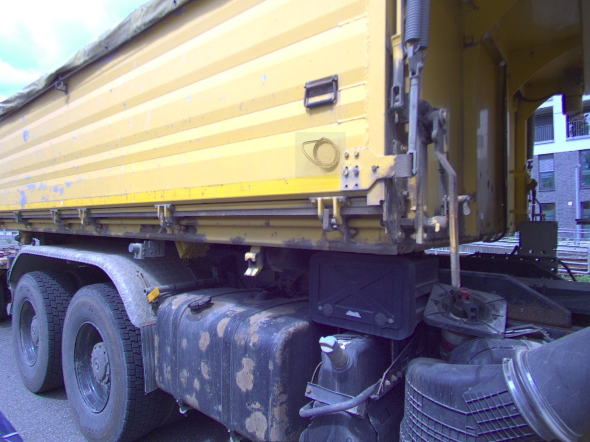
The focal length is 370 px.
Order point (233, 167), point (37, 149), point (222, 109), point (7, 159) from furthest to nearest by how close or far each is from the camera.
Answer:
point (7, 159) → point (37, 149) → point (233, 167) → point (222, 109)

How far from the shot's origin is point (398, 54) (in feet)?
3.39

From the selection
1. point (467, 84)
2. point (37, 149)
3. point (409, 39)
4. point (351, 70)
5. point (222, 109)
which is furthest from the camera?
point (37, 149)

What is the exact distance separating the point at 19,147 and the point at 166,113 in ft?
8.11

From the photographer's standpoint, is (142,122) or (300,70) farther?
(142,122)

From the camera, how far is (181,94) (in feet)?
4.98

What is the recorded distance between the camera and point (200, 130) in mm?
1888

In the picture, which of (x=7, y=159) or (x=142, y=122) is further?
(x=7, y=159)

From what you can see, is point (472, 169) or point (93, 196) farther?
point (93, 196)

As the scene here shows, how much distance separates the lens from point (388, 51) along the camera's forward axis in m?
1.15

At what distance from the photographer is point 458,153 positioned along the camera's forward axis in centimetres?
127

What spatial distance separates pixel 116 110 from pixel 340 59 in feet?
4.10

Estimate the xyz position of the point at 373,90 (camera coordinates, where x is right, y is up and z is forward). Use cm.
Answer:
(24, 39, 114)

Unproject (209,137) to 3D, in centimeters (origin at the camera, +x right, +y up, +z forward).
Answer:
(-45, 42, 189)

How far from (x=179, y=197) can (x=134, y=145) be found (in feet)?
1.20

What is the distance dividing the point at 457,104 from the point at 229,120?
1.05 m

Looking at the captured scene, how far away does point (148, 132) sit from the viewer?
1.60 metres

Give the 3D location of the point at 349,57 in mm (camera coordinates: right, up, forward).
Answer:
(171, 506, 1182)

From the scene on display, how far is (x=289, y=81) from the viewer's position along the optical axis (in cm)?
134

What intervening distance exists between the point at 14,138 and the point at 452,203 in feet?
12.1

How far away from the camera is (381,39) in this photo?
1.10 meters

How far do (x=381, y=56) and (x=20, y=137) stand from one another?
10.8 ft

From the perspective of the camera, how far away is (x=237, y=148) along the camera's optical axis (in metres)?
1.82
